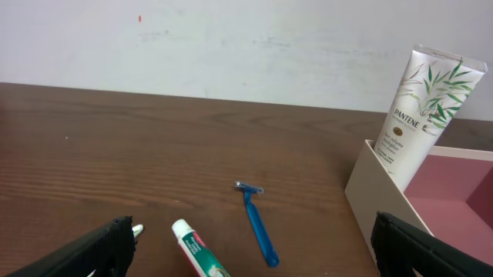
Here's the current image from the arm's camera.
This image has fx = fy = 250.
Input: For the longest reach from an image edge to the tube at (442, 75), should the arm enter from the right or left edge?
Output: left
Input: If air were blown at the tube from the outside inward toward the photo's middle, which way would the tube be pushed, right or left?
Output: left
